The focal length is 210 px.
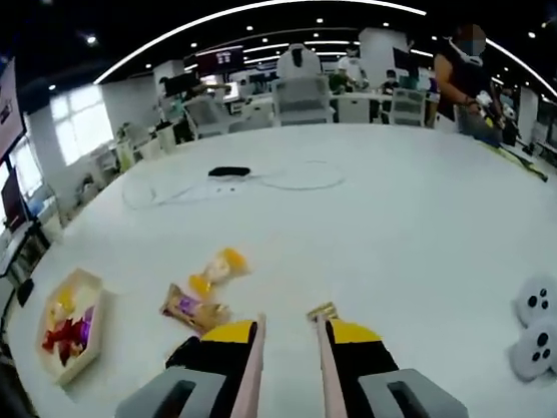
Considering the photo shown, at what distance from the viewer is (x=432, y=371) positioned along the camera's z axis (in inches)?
4.14

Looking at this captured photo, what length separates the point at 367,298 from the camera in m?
0.189

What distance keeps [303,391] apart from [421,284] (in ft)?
0.548

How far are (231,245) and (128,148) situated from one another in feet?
12.682

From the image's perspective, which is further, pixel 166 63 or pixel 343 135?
pixel 166 63

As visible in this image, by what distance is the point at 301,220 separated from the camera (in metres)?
0.316

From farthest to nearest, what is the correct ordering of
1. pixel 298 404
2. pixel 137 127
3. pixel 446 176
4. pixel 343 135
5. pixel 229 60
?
pixel 137 127 → pixel 229 60 → pixel 343 135 → pixel 446 176 → pixel 298 404

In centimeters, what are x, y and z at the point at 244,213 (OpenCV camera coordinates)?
(-5.6, 0.6, 35.2)

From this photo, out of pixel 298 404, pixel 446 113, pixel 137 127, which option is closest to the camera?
pixel 298 404

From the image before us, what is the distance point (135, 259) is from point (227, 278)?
0.188 metres

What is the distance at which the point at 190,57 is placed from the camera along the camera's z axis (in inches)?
182.53

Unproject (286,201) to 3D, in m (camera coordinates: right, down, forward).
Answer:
(0.013, -0.012, 0.365)

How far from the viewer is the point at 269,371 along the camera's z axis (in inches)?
5.61

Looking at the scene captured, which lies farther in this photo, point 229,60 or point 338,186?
point 229,60

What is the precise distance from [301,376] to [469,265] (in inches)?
9.61

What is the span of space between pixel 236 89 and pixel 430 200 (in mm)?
2792

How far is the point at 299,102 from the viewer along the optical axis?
158.0 cm

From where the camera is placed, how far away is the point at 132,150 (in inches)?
117.07

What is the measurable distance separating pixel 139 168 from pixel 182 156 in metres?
0.250

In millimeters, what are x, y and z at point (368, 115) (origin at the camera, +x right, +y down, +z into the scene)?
(1080, -1172, 2273)

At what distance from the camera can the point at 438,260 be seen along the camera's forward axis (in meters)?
0.205

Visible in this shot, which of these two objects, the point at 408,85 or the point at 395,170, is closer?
the point at 395,170

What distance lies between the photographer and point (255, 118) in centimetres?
232.2
